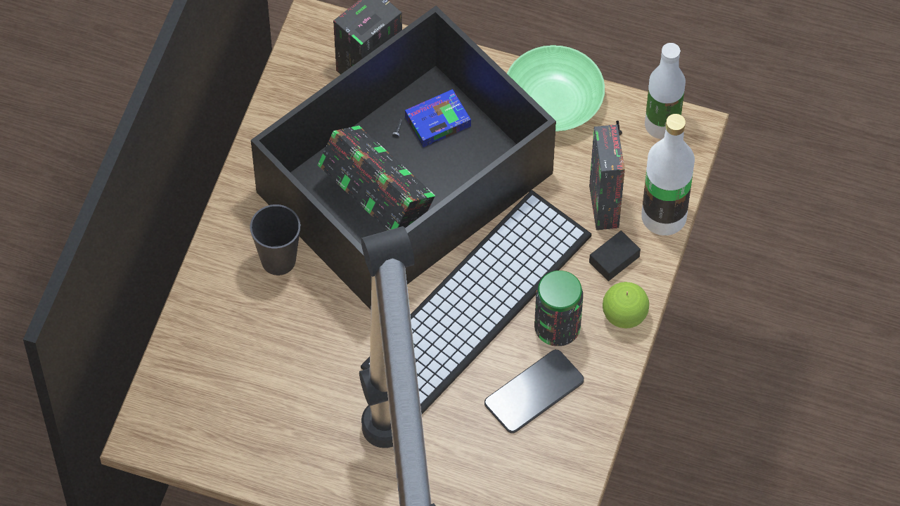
**Question:** How far is the keyboard at 489,291 away from the spot at pixel 406,68, in metres? Reply in plain English.
**Answer:** roughly 0.43 metres

**Question:** Compute the depth of the keyboard at 489,291 in camera coordinates. (Unit: metres) Reply in plain English.
**Answer:** Close to 5.04 metres.

**Question:** I want to know how far the bottle at 668,180 is from the camera. (Unit: metres) Reply in plain English.
**Answer:** Approximately 4.95 metres.

**Question:** is the phone at 534,391 closer than 2.5 metres to the camera
Write 1 for yes and 0 for no.
**Answer:** 0

**Question:** camera to the spot at pixel 663,306 distance pls
(Unit: metres) Reply in plain English.
**Answer:** Somewhere near 5.05 metres.

**Question:** Give me the range from the camera to the spot at pixel 252,116. (Unit: metres) Reply in plain English.
**Answer:** I'd say 5.22 metres.

**Question:** How far away does the box at 437,118 sit from the point where this was shot, in metres? Reply in plain English.
**Answer:** Maybe 5.19 metres.

